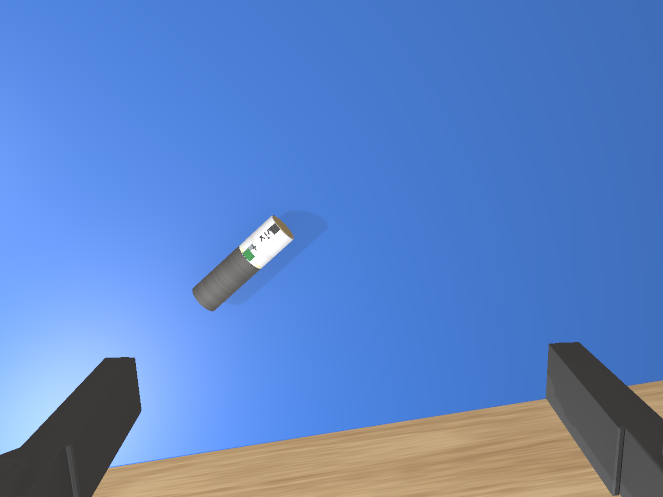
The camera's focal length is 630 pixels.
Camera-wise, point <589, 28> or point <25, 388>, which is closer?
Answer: Point <589, 28>.
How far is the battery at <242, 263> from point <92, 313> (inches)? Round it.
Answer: Approximately 4 inches.
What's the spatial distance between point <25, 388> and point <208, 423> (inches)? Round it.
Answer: Approximately 5 inches.
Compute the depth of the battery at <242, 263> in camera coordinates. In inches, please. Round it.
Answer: Approximately 14 inches.
